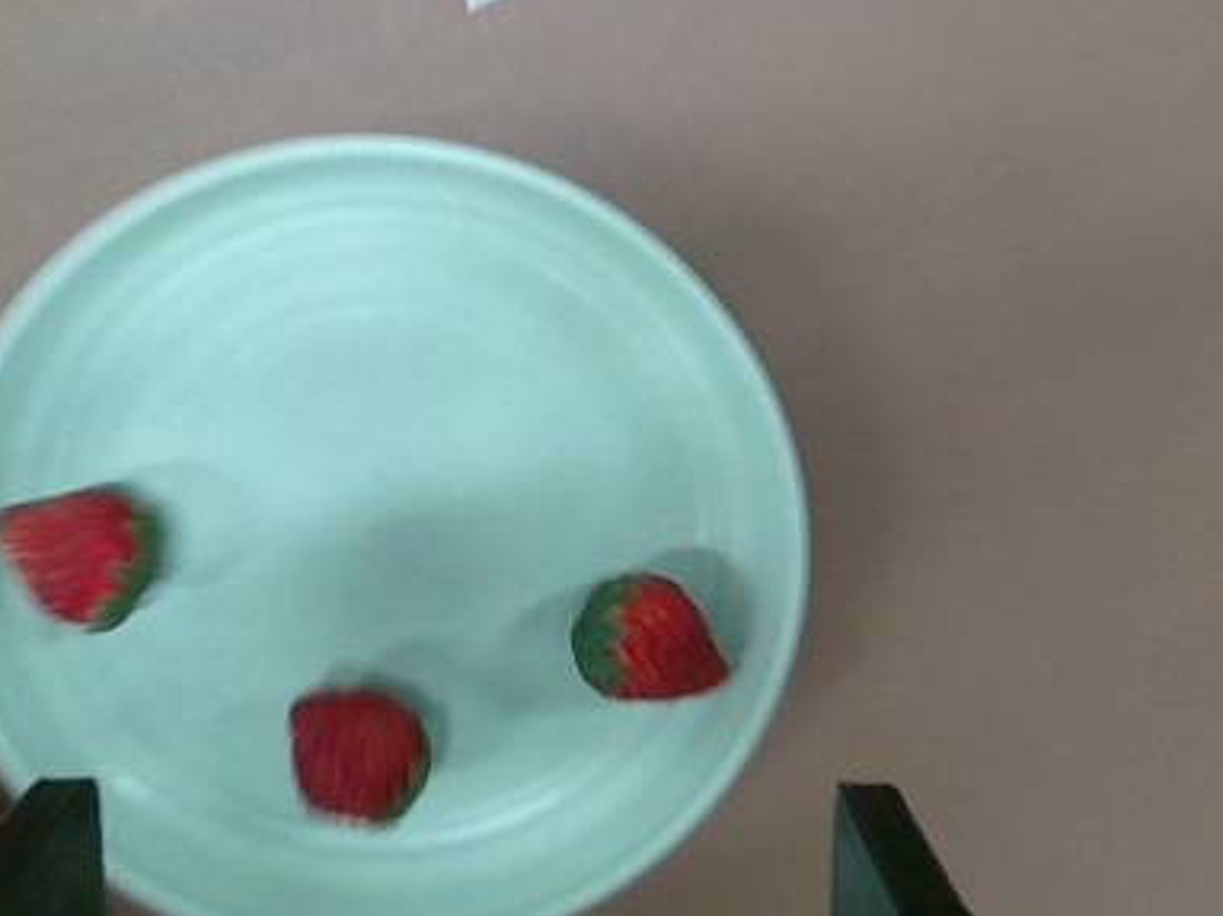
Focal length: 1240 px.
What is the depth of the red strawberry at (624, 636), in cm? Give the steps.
Real size ~ 3.3 cm
Edges: (573, 636), (710, 636)
Size in the image = 710 - 573 = 137 px
Depth = focal length * real size / size in the image = 1240 * 3.3 / 137 = 29.9 cm
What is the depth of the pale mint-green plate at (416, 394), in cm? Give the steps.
Real size ~ 19.9 cm
Edges: (70, 246), (669, 844)
Size in the image = sqrt((669 - 70)**2 + (844 - 246)**2) = 846 px
Depth = focal length * real size / size in the image = 1240 * 19.9 / 846 = 29.2 cm
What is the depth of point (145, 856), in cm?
29.7
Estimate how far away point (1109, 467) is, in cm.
32.0
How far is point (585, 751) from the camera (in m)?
0.314
